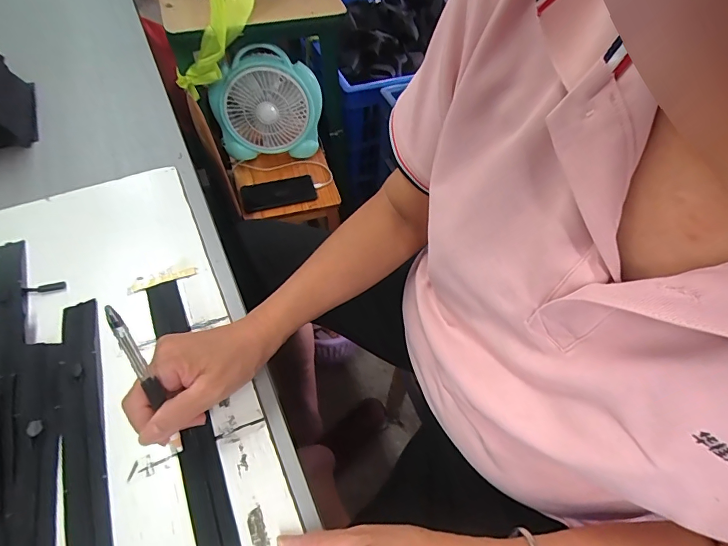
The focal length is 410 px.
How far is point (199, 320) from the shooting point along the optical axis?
417mm

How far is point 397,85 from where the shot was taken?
1075 millimetres

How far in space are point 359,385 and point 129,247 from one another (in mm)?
784

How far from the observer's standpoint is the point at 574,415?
24.0cm

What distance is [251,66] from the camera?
0.844m

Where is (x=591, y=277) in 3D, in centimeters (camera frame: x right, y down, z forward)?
(11.4, 0.2, 20.4)

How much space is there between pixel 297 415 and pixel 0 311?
1.545 ft

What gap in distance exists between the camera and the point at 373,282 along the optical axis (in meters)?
0.437

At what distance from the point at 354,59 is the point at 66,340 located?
1.124 metres

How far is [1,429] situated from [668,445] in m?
0.467

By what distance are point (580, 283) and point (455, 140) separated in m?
0.120

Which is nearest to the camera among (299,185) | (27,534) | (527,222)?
(527,222)

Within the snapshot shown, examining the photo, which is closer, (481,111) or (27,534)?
(481,111)

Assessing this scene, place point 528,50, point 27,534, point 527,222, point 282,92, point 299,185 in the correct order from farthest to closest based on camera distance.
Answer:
point 299,185, point 282,92, point 27,534, point 527,222, point 528,50

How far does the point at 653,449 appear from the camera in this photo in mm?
198

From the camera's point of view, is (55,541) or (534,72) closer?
(534,72)

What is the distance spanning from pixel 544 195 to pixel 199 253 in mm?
372

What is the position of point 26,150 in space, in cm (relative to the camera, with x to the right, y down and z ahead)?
(-45.4, -16.4, 54.9)

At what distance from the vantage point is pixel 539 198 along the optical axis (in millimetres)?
226

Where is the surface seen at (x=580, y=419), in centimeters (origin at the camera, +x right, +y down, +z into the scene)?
(12.5, 8.4, 23.5)

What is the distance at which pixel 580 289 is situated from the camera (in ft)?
0.681

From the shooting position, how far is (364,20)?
1356 mm
